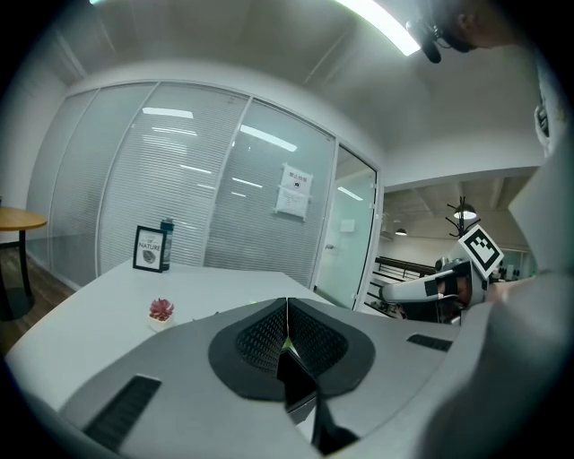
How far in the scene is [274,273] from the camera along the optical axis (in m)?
0.958

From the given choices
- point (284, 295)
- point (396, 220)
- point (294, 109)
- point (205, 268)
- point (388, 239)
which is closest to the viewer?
point (284, 295)

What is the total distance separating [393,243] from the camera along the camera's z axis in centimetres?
461.6

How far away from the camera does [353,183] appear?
6.618ft

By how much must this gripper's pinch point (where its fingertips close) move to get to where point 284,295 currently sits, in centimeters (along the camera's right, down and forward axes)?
(-1.8, 26.7, 52.4)

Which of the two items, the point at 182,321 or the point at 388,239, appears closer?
the point at 182,321

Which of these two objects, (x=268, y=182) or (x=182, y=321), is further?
(x=268, y=182)

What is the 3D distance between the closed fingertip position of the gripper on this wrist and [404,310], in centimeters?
17.9

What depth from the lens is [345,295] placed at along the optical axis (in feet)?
6.191

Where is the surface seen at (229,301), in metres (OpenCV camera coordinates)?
(-0.221, 0.272, 0.463)

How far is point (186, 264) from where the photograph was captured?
93.3 cm

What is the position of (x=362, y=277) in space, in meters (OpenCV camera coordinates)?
(1.108, 0.681, 1.769)

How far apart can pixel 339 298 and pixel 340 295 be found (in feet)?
0.201

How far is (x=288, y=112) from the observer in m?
1.225

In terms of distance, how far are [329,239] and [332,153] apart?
4.481 ft

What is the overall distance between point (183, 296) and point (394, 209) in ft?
18.221

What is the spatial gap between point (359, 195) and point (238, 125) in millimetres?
1905

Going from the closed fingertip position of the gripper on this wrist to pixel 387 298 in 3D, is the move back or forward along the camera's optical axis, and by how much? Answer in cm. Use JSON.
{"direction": "forward", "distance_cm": 4.4}

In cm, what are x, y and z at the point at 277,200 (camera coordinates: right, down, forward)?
(-8.5, -28.3, 123.1)

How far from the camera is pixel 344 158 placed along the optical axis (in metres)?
1.650

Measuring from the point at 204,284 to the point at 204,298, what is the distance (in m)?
0.126

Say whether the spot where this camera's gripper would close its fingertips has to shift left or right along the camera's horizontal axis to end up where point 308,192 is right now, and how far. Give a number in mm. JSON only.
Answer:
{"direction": "right", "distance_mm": 220}

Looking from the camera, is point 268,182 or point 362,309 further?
point 362,309

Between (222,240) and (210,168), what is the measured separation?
61.3 cm

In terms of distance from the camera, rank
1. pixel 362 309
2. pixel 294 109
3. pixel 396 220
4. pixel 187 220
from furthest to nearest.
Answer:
pixel 396 220
pixel 362 309
pixel 294 109
pixel 187 220

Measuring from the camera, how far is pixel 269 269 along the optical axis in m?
1.229

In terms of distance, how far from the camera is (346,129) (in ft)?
5.123
